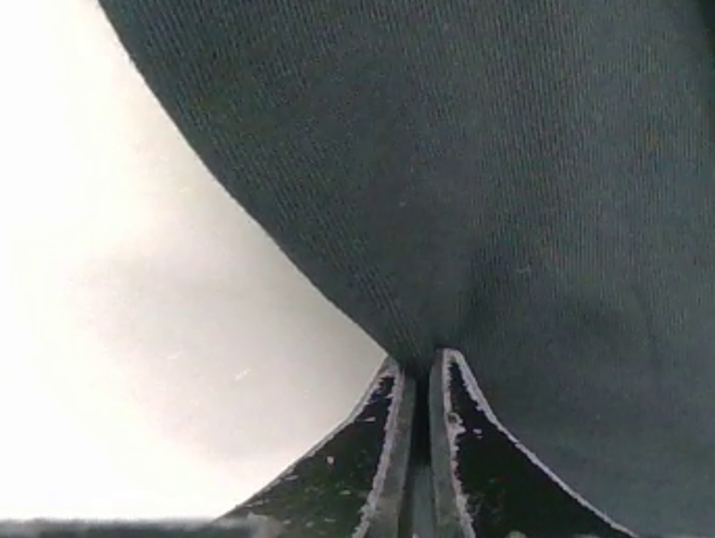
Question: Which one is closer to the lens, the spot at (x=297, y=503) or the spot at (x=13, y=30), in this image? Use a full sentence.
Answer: Checking the spot at (x=297, y=503) against the spot at (x=13, y=30), the one with less depth is the spot at (x=297, y=503).

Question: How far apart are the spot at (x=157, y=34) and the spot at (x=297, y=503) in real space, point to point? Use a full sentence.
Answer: The Euclidean distance from the spot at (x=157, y=34) to the spot at (x=297, y=503) measures 0.062 meters.

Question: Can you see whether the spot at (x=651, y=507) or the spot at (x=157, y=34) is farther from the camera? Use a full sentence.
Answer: Between the spot at (x=651, y=507) and the spot at (x=157, y=34), the greater distance from the camera belongs to the spot at (x=651, y=507).

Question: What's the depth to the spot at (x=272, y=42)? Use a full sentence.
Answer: From the lens, the spot at (x=272, y=42) is about 0.111 meters away.

